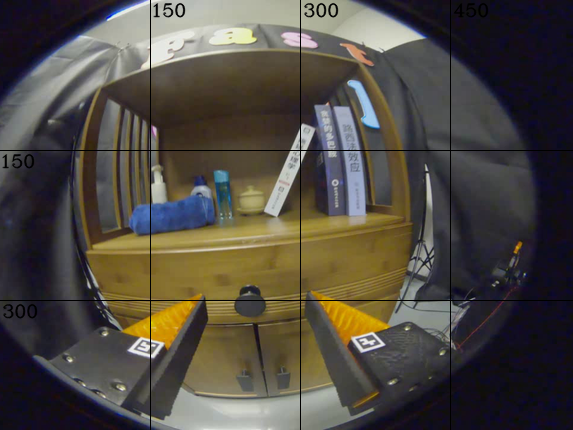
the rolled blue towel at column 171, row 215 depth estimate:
32 centimetres
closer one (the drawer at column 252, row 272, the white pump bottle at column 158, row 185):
the drawer
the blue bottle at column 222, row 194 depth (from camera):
50 centimetres
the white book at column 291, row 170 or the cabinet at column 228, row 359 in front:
the cabinet
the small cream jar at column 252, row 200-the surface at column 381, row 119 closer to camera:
the surface at column 381, row 119
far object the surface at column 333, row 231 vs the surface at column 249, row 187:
the surface at column 249, row 187
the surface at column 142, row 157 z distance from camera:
41 centimetres
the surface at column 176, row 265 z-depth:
23 centimetres
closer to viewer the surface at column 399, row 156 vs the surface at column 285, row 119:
the surface at column 399, row 156
